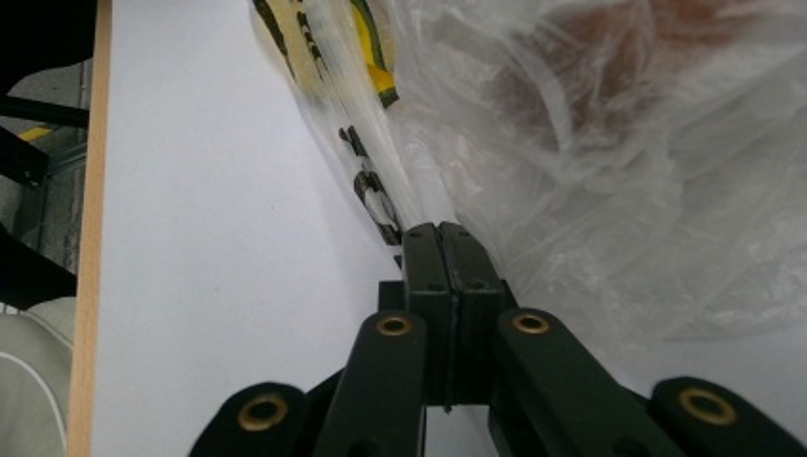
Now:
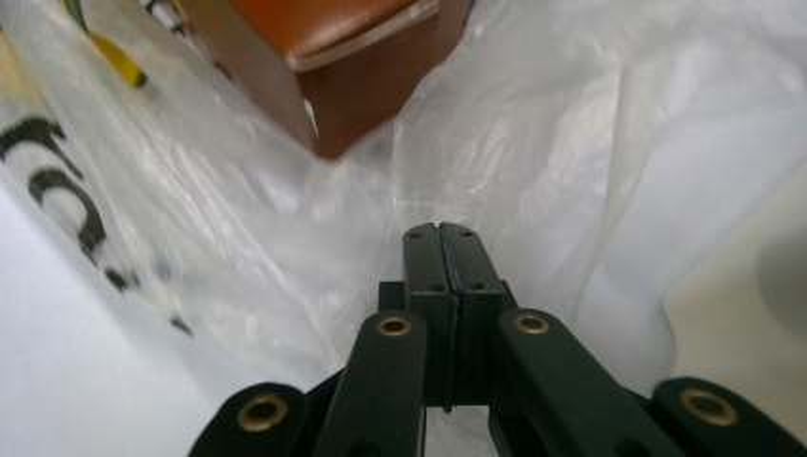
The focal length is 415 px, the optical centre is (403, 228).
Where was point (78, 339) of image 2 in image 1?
[327, 315]
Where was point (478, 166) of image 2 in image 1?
[786, 226]
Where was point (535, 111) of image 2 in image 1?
out of view
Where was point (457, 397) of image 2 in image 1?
on the gripper
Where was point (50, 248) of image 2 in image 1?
[317, 228]
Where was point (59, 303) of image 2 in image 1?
[318, 279]
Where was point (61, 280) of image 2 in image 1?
[322, 259]
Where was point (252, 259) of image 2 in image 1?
hidden
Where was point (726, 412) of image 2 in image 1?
on the gripper
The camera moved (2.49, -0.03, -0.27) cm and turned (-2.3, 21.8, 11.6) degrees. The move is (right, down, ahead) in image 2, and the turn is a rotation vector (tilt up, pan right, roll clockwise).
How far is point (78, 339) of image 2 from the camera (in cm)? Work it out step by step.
In image 1: (327, 315)
Lens distortion: small
Without the rotation = (327, 315) rotated by (2.3, -21.8, -11.6) degrees = (167, 342)
Disparity in x = 167 − 78 = 89 px
Pixels from centre = 167 − 403 = -236 px
Depth = (focal length × move right − pixels from centre × move ahead) ÷ disparity = (415 × 2.49 − (-236) × (-0.27)) ÷ 89 = (1033.35 − 63.72) ÷ 89 = 969.63 ÷ 89 = 10.9 cm
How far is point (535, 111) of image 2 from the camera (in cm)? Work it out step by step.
In image 1: out of view, so can't triangulate
Estimated depth ≈ 13.3 cm
